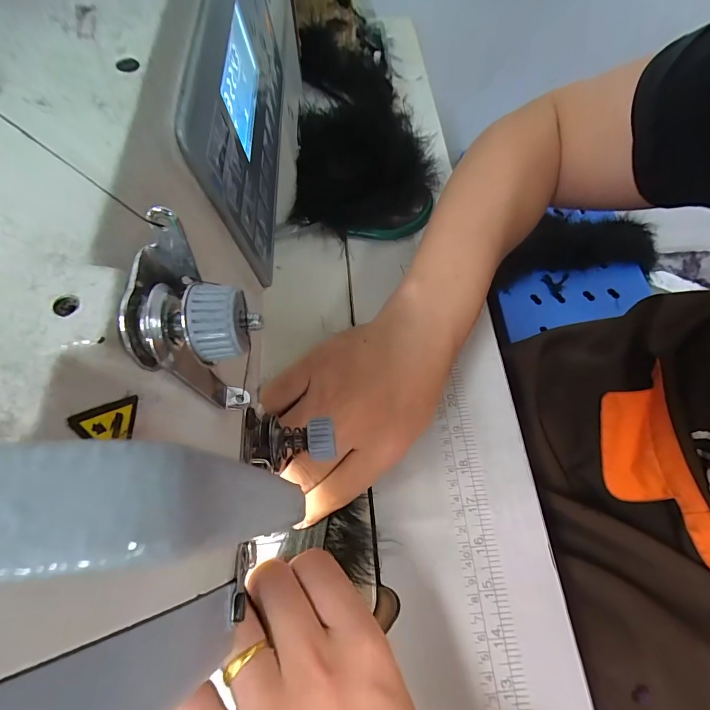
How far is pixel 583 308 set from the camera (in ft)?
2.108

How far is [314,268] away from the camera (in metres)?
0.341

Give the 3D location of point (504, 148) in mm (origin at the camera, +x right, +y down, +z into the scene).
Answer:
(118, -161, 285)

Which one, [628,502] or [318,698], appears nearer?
[318,698]

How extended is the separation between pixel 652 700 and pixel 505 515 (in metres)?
0.181

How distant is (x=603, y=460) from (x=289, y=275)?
35.9 cm

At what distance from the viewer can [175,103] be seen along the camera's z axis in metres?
0.095

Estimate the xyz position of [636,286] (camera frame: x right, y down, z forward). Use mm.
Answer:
(495, -120, 637)

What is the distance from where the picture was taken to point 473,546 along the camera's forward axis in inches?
9.59

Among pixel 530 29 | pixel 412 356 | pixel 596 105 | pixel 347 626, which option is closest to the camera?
pixel 347 626

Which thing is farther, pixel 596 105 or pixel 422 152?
pixel 422 152

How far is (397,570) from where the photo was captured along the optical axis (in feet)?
0.786

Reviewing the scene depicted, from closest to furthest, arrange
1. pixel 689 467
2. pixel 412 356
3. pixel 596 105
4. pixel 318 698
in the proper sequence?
pixel 318 698
pixel 412 356
pixel 596 105
pixel 689 467

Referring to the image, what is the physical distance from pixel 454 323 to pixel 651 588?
0.275 m

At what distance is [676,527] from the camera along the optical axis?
320 mm

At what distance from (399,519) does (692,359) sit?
0.329 meters

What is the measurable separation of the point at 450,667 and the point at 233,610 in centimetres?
18.0

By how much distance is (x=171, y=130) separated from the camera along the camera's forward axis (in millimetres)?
93

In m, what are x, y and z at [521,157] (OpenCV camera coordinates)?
(0.126, -0.149, 0.275)

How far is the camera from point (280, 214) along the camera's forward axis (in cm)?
33.3

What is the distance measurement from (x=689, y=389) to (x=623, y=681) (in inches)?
9.66

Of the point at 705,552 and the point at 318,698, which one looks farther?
the point at 705,552

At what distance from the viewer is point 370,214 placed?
342 mm
